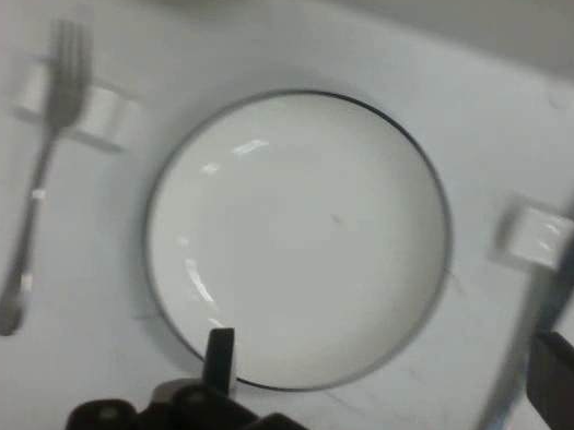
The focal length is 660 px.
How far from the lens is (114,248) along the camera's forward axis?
42.2 cm

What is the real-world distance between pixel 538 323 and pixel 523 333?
11 mm

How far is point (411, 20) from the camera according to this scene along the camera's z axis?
0.423 metres

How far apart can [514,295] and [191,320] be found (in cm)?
20.0

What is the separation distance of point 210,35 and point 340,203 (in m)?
0.136

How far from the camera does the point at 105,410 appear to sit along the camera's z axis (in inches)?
4.72

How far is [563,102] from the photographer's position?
0.418 m

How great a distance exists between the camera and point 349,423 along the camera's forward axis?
413 mm

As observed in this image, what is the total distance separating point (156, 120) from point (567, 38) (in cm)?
26.1

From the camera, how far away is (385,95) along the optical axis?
0.421 meters

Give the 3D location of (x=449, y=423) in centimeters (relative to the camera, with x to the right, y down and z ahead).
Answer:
(10.1, 13.0, 41.2)

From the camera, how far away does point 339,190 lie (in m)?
0.417

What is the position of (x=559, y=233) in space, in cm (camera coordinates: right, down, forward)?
(16.0, 1.1, 39.7)

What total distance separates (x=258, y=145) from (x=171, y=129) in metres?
0.058

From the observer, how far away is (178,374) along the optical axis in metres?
0.418

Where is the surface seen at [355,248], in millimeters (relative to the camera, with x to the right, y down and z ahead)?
(43, 21, 415)

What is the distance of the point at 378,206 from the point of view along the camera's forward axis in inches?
16.36

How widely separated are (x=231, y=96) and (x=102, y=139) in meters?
0.087
